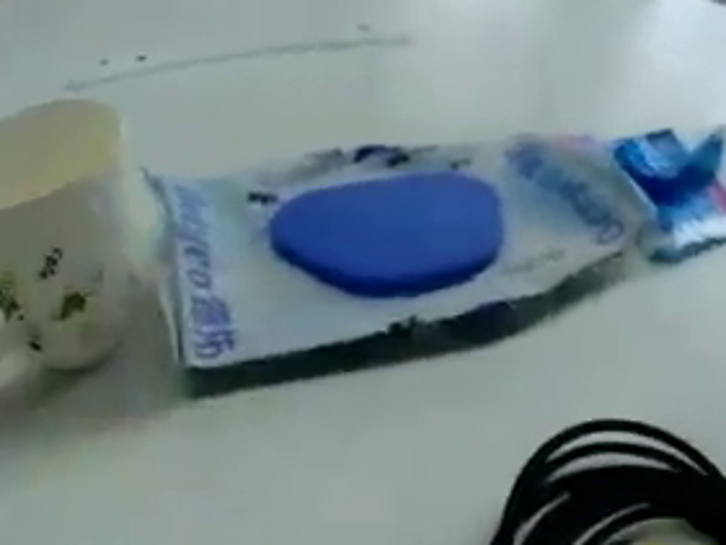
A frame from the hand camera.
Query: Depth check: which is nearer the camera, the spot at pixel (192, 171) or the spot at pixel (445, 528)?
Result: the spot at pixel (445, 528)
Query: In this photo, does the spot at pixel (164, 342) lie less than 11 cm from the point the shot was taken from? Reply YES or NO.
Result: NO
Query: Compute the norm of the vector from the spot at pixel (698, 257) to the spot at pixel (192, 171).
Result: 28.4 cm
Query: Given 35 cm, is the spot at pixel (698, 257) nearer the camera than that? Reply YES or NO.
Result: YES
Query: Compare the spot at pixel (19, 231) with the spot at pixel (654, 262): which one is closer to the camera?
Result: the spot at pixel (19, 231)
